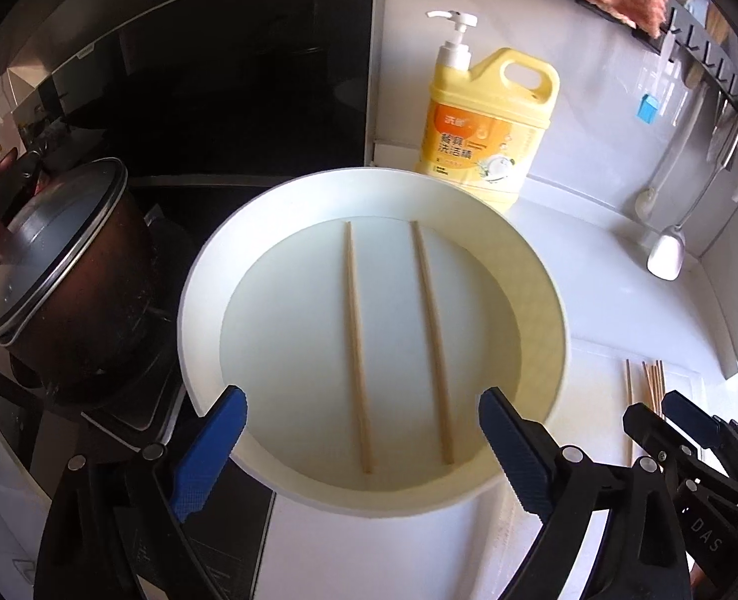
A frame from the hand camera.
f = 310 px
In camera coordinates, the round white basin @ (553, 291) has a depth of 212 mm.
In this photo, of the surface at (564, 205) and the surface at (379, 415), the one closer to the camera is the surface at (379, 415).
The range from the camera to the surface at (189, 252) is 258 mm.
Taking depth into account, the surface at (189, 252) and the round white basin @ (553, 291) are 326 mm apart.
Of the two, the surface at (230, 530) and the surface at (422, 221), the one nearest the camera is the surface at (230, 530).
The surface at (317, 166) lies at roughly 363 mm from the camera.
